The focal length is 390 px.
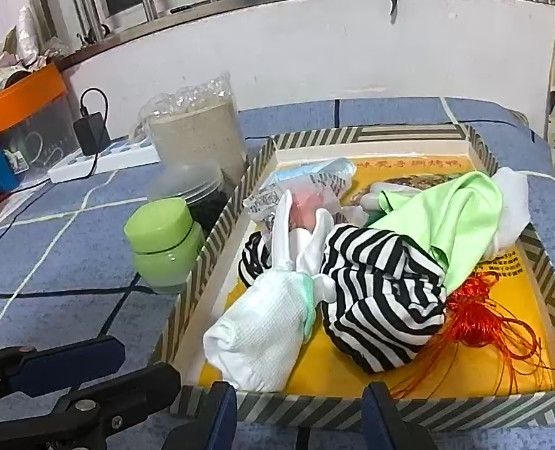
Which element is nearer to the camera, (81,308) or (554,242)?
(554,242)

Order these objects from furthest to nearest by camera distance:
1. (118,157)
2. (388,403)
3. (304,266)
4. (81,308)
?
(118,157)
(81,308)
(304,266)
(388,403)

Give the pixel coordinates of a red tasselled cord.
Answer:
[480,321]

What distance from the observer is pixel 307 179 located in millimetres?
268

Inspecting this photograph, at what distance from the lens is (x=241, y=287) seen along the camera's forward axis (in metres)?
0.277

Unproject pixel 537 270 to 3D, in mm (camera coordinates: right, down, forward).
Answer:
(166, 22, 206)

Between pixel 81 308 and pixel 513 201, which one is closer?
pixel 513 201

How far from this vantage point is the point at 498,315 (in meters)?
0.187

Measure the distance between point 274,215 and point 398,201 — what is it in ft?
0.264

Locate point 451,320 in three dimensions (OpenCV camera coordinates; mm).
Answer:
(95, 49, 189)

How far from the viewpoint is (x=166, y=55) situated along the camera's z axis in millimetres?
707

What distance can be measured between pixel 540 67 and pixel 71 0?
1011 mm

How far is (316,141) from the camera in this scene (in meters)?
0.432

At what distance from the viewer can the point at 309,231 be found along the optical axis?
0.235 meters

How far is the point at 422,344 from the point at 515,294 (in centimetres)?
8.8

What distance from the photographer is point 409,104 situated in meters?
0.544

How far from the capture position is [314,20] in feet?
2.017

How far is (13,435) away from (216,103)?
1.028 ft

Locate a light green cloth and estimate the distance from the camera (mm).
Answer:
(449,217), 195 mm

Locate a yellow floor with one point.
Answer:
[355, 381]

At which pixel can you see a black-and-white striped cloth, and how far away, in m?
[380, 302], 0.186 m
